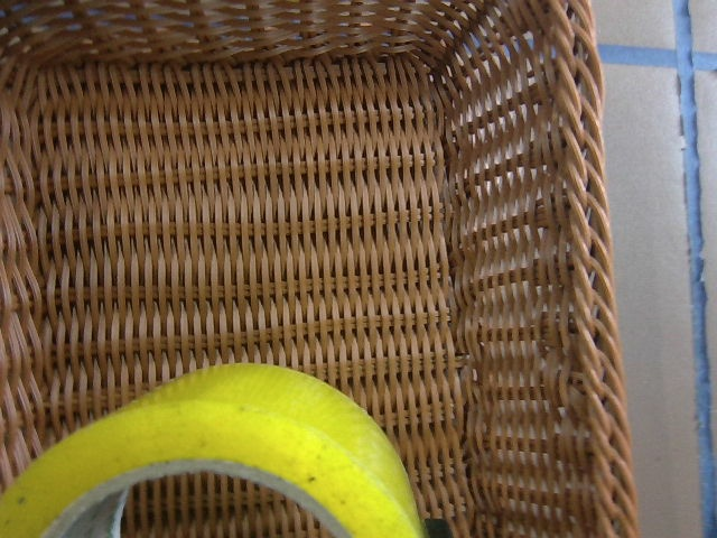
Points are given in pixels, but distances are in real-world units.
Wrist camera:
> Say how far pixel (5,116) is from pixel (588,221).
About 22.3 centimeters.
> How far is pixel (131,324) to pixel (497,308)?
About 14.8 centimeters.
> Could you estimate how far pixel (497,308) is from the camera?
About 21.2 centimeters.
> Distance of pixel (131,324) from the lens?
About 21.0 centimeters.
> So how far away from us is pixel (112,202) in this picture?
About 21.3 centimeters.
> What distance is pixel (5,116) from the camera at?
About 20.1 centimeters.
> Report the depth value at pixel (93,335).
About 20.9 centimeters.
